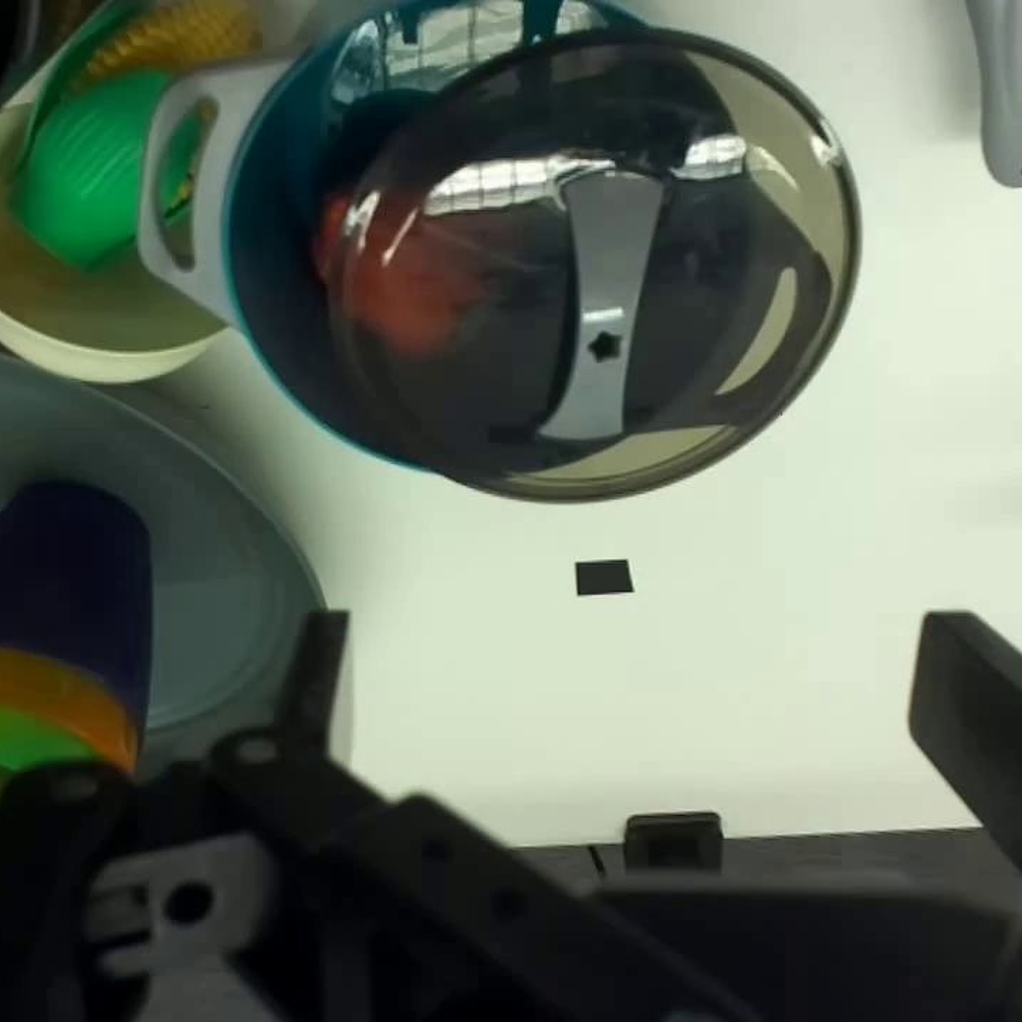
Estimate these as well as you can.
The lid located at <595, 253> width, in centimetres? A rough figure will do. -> 11
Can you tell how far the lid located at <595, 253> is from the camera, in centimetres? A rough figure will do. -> 21
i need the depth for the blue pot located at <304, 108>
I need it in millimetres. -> 210
